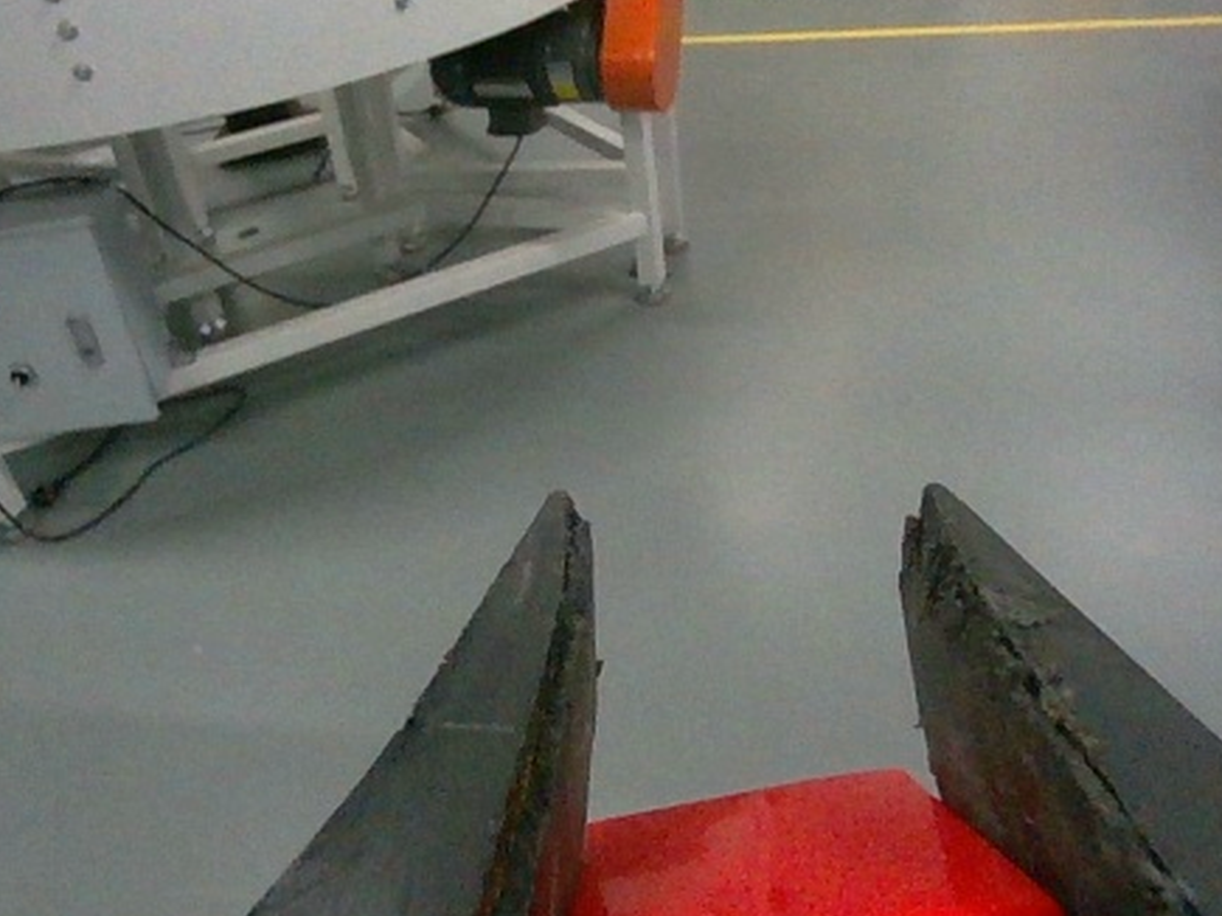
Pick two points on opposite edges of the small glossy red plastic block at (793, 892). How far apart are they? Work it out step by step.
Physical size ≈ 3.2 cm
Edge pixels: (580, 892), (1040, 892)
Apparent size = 1040 − 580 = 460 px
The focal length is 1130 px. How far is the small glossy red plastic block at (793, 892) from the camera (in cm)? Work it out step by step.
Distance = focal length × physical size ÷ apparent size = 1130 × 3.2 ÷ 460 = 7.9 cm
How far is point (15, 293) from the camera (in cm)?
151.5
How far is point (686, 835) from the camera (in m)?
0.08
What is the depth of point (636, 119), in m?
1.92
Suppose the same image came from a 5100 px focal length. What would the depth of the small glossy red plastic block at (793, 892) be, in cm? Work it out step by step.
Distance = focal length × physical size ÷ apparent size = 5100 × 3.2 ÷ 460 = 35.5 cm
